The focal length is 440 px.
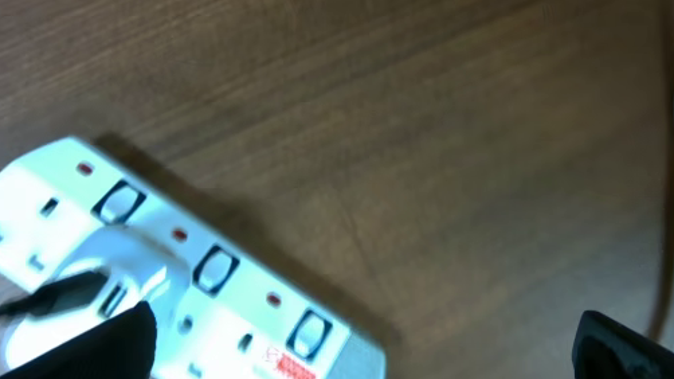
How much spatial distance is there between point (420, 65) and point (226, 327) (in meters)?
0.168

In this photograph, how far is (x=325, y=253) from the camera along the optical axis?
0.233 m

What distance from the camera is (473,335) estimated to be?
0.232 m

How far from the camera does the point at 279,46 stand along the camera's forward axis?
0.781 feet

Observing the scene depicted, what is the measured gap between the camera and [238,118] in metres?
0.235

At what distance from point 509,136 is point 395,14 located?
3.72 inches

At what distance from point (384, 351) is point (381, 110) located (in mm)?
128

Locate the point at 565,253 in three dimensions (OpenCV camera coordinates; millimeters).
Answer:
(128, 36, 235)

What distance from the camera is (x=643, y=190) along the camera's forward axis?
238 millimetres

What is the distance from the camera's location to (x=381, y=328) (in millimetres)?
231

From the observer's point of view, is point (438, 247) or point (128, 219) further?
point (438, 247)

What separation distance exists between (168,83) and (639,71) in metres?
0.269

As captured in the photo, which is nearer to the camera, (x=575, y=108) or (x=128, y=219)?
(x=128, y=219)

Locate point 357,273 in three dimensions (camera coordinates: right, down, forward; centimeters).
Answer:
(1.1, 4.4, 23.2)

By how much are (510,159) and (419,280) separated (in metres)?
0.084

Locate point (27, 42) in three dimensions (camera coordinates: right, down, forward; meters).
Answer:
(-0.162, -0.078, 0.235)

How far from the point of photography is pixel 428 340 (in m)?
0.231

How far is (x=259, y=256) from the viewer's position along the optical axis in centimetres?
23.1

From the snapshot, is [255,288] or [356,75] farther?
[356,75]

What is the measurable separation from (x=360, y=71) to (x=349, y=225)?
0.084m

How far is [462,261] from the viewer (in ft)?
0.768
